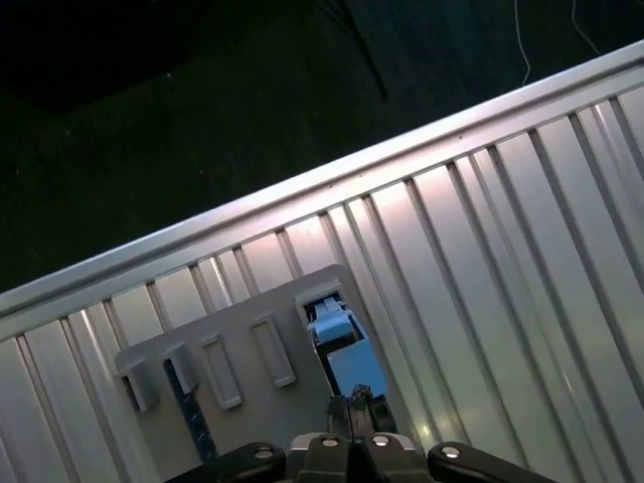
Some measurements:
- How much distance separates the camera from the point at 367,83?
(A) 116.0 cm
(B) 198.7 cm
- A
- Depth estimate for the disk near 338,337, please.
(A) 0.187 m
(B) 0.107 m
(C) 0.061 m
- A
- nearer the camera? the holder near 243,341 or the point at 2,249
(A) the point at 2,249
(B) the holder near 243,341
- B
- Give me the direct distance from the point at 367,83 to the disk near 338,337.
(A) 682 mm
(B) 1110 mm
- B
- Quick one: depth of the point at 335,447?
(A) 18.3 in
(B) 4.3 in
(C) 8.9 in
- B
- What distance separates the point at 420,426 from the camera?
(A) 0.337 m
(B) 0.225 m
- A
